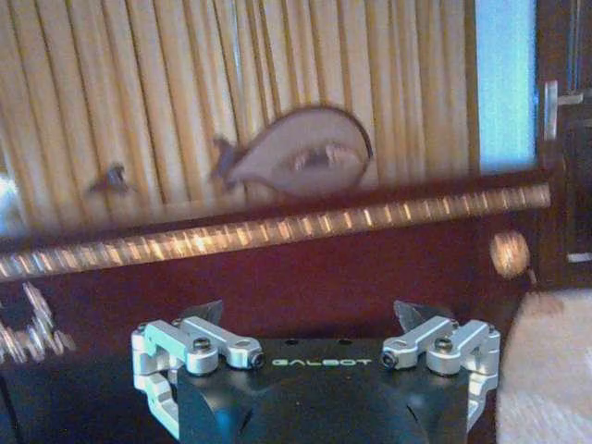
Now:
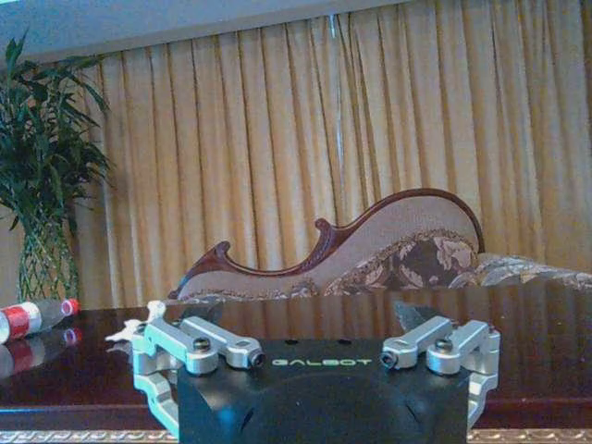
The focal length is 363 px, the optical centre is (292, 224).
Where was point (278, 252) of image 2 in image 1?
[180, 176]
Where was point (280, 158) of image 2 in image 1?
[174, 74]
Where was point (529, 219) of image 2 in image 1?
[414, 137]
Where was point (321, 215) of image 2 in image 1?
[222, 137]
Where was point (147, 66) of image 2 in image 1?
out of view
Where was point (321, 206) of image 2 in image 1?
[222, 127]
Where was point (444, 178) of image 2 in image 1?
[341, 98]
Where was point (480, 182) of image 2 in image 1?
[373, 102]
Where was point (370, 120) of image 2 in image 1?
[268, 35]
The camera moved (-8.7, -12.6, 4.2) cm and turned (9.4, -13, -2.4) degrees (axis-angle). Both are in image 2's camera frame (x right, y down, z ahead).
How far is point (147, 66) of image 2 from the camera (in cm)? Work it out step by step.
Same point in image 1: out of view, so can't triangulate
Depth: about 259.9 cm
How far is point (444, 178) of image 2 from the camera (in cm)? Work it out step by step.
Same point in image 1: (341, 98)
Lens distortion: small
With the camera's turn undone = (341, 98) rotated by (-9.4, 13, 2.4) degrees = (429, 160)
Parallax in y = 160 - 178 = -18 px
Pixels from centre = 160 - 224 = -64 px
Depth = (focal length * move down - pixels from centre * move ahead) / parallax = (363 * (-12.6) - (-64) * 4.2) / (-18) = (-4573.8 - (-268.8)) / (-18) = -4305 / (-18) = 239.2 cm
